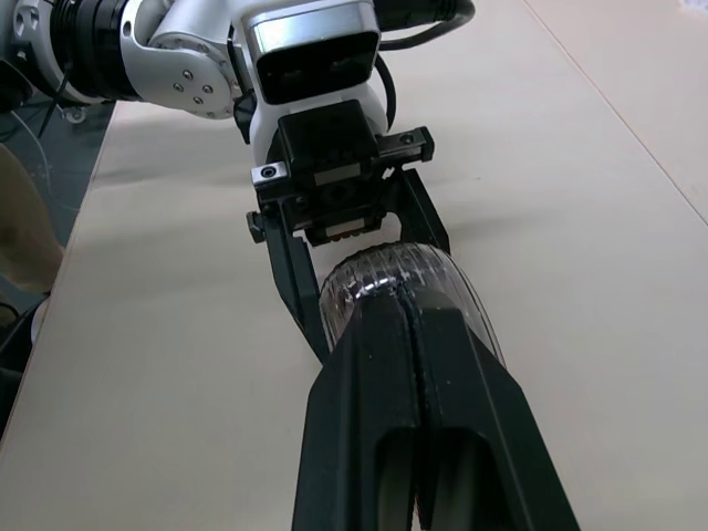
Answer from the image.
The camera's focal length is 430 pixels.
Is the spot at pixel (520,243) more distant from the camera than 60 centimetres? No
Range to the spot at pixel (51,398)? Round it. About 22 centimetres
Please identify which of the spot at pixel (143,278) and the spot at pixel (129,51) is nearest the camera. The spot at pixel (129,51)
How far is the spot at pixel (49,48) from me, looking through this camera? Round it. About 23 centimetres
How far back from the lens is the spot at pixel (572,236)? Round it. About 25 centimetres
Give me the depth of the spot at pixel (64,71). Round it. About 23 centimetres
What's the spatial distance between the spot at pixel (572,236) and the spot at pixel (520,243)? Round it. About 3 centimetres
